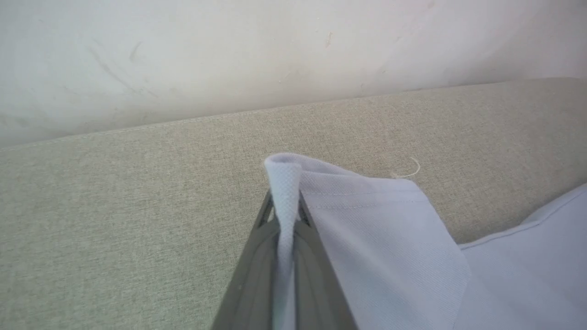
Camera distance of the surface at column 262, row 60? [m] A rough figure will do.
The surface at column 262, row 60 is at a depth of 0.30 m.
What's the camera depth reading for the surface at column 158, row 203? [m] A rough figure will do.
The z-distance from the camera to the surface at column 158, row 203 is 0.17 m.
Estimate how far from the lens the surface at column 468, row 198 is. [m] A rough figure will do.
Along the camera's viewing axis, the surface at column 468, row 198 is 0.22 m out.
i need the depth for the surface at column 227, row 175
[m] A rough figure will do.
The surface at column 227, row 175 lies at roughly 0.19 m from the camera.
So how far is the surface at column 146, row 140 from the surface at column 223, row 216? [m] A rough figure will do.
As the crow flies, the surface at column 146, row 140 to the surface at column 223, row 216 is 0.10 m.
